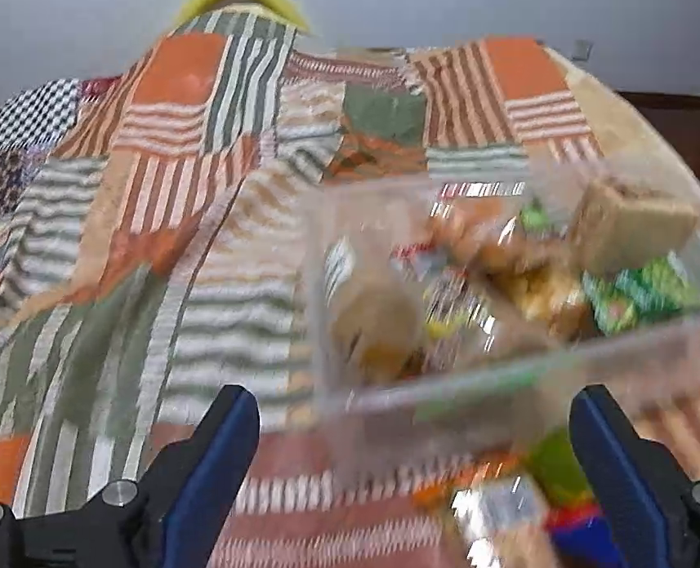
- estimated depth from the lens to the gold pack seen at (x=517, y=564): 17.0 cm
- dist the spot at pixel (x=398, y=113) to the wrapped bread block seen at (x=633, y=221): 39.2 cm
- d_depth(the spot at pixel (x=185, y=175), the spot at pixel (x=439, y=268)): 29.6 cm
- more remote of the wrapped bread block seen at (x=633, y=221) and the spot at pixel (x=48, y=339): the spot at pixel (x=48, y=339)
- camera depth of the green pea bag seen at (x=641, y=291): 23.9 cm
